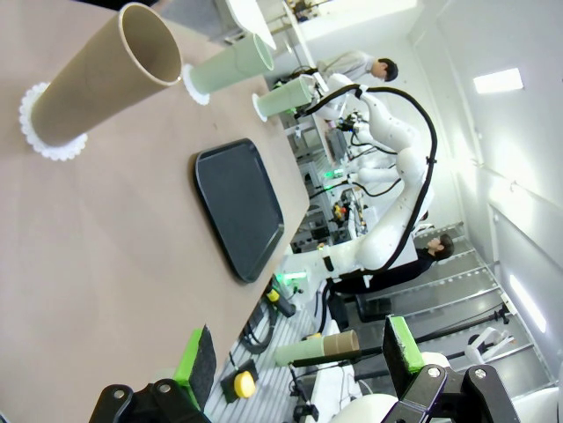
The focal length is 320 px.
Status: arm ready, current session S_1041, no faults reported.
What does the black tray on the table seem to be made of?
Plastic

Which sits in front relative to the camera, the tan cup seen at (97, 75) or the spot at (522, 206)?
tan cup seen at (97, 75)

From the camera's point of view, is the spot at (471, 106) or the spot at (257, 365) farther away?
spot at (471, 106)

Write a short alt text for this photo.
A robot gripper's view of a table with cups and a tray, with a white robot arm and people in the background.

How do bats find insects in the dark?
Many bats use echolocation, making high-pitched calls and listening for the echoes.

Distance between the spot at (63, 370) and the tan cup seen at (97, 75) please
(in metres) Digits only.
0.26

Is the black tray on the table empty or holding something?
Empty

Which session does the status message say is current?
S_1041

